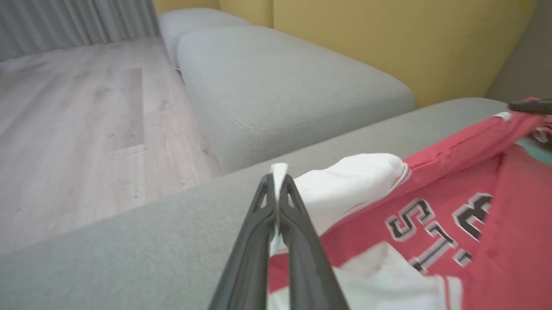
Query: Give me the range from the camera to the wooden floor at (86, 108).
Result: 120.7 cm.
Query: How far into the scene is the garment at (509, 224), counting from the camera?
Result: 20.1 cm.
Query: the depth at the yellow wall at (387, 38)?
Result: 67.5 cm.
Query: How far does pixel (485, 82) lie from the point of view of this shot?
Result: 63.0 cm.
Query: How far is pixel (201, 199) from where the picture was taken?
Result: 25.9 cm.
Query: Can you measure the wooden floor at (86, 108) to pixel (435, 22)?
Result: 169.0 cm.
